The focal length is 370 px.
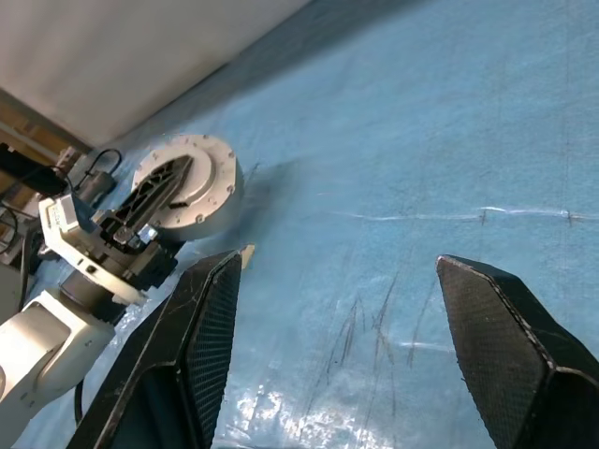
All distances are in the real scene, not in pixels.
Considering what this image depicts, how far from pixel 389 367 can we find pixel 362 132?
0.616ft

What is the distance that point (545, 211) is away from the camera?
171 mm

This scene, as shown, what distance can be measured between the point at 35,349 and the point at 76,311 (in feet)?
0.102

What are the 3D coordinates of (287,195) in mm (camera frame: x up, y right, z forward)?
(26, -7, 322)

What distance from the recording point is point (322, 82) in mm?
384

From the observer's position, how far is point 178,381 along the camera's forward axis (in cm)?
6.1

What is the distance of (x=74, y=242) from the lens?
252 mm

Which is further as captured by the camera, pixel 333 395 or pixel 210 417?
pixel 333 395

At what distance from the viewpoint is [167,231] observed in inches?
10.52

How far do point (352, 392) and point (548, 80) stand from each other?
0.205m

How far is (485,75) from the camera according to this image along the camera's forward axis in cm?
24.3

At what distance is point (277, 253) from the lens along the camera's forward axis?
0.289 m

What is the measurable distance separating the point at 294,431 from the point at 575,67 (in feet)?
0.823

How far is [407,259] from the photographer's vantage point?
205 millimetres

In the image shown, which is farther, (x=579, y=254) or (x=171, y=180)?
(x=171, y=180)

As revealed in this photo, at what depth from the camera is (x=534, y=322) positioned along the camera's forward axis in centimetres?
6.7

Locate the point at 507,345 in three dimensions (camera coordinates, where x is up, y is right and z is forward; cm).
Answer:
(-2.3, 4.0, 7.0)

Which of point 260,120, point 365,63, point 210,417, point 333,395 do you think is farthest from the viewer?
point 260,120

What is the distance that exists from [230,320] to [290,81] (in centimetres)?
39.7

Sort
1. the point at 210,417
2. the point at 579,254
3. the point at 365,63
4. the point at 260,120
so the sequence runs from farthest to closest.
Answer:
the point at 260,120 > the point at 365,63 > the point at 579,254 > the point at 210,417

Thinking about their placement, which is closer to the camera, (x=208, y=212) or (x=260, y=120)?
(x=208, y=212)

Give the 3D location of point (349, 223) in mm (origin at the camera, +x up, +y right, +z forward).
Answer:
(2, 37, 254)

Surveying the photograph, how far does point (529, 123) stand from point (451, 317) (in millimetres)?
158
